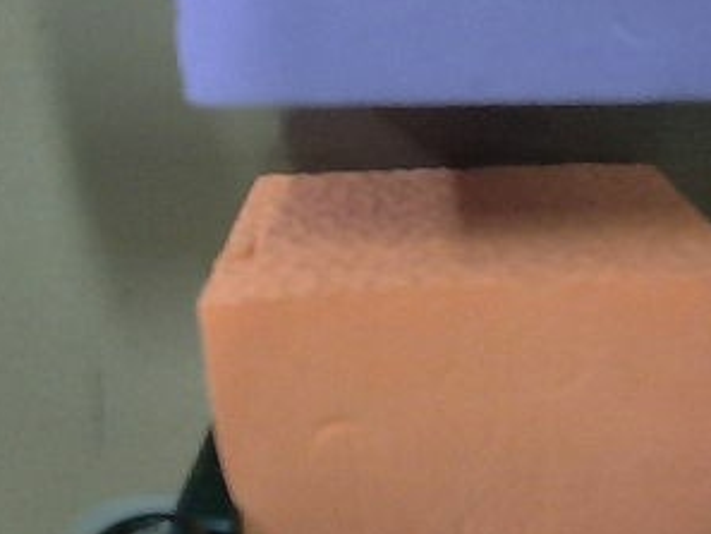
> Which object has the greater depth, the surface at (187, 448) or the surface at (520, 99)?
the surface at (187, 448)
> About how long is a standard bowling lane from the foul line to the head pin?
About 60 feet (18 metres)
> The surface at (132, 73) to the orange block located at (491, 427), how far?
8.5cm
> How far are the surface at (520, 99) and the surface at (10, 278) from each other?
10.5cm
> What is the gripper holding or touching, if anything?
Nothing that can be clearly seen
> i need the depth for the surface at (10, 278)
17.9cm
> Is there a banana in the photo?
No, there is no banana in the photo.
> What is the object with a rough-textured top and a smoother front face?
It is an orange block that looks like foam.
